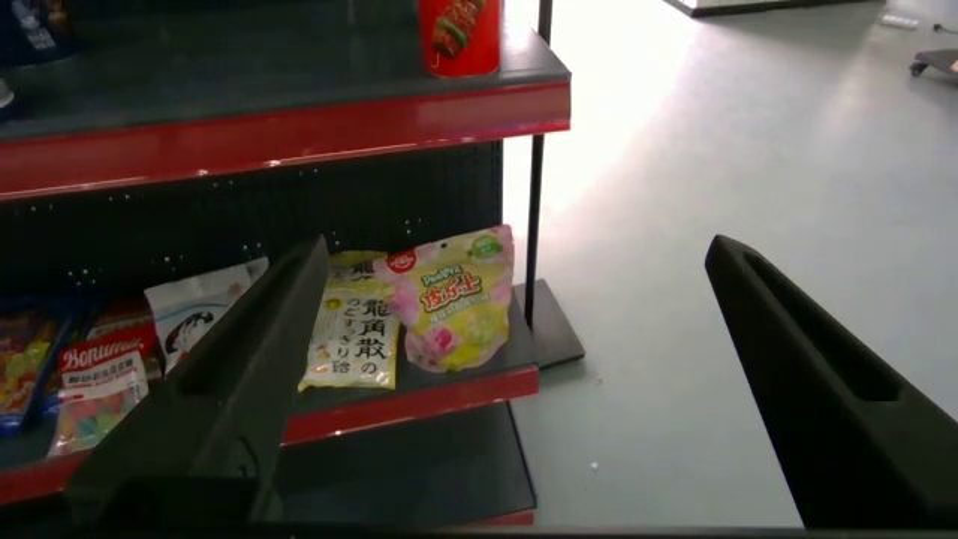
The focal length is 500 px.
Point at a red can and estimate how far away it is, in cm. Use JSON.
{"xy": [457, 60], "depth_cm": 39.1}
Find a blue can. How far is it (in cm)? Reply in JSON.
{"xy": [38, 42], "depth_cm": 44.3}
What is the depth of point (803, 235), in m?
1.770
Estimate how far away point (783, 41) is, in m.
2.837
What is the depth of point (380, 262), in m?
0.574
